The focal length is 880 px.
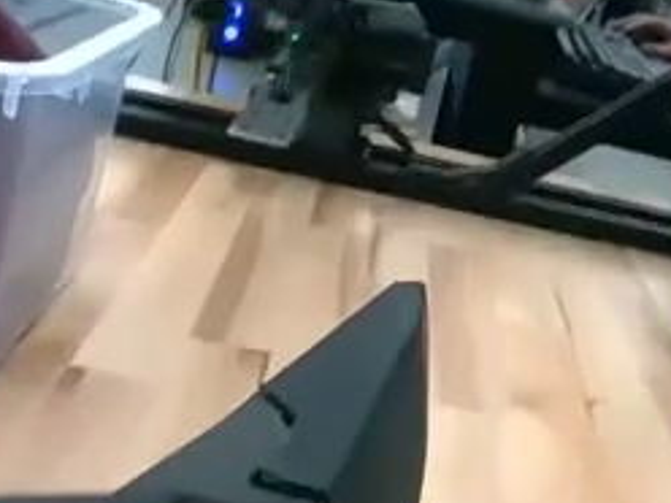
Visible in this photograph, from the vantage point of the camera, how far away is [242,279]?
1.773 ft

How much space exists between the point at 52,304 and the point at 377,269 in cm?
20.6

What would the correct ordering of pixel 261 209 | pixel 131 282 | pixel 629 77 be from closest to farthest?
pixel 131 282 < pixel 261 209 < pixel 629 77

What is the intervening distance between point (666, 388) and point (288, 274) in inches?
9.58

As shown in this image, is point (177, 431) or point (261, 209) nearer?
point (177, 431)

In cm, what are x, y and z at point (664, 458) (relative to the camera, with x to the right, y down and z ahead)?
(17.0, 10.8, 44.2)

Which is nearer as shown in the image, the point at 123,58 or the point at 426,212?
the point at 123,58

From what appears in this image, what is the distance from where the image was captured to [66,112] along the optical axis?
39.0 cm

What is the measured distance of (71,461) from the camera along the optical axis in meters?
0.37

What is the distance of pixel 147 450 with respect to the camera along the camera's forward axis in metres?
0.39

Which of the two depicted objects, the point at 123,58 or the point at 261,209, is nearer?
the point at 123,58

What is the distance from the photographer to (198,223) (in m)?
0.60

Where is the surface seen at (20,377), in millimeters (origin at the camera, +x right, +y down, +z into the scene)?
(-134, 53, 416)

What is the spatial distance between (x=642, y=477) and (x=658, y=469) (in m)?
0.02

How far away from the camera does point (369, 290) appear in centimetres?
56.2

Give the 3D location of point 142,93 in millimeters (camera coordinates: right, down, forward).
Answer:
(-162, -138, 784)

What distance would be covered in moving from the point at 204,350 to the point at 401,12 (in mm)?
350

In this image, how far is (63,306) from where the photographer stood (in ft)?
1.57

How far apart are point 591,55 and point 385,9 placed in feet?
1.57

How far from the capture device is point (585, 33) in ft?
3.67

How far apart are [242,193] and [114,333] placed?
0.23 metres

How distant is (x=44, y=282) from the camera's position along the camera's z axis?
46.2cm

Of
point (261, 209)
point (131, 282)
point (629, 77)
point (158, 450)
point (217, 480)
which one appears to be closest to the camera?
point (217, 480)
